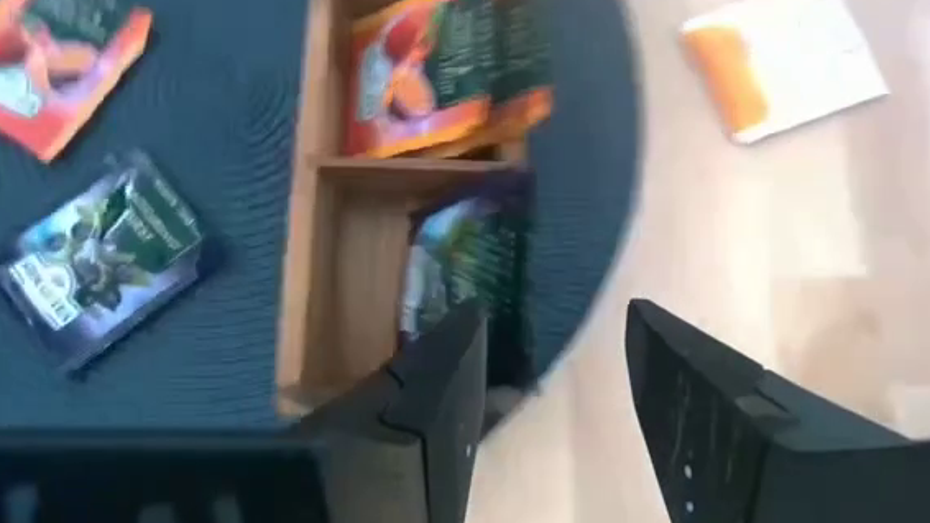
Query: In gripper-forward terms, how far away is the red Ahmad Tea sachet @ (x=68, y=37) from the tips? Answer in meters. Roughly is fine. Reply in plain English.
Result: That'd be 0.15 m.
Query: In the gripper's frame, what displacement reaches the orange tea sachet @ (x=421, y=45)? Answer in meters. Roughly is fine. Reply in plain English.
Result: Move 0.04 m left, 0.05 m up and 0.11 m forward.
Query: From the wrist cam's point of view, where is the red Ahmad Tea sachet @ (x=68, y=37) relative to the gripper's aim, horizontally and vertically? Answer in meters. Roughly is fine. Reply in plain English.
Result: About 0.21 m left and 0.06 m up.
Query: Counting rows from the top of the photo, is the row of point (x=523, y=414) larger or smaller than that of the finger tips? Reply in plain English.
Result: The row number is larger for point (x=523, y=414).
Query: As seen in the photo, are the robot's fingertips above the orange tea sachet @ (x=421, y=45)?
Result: No.
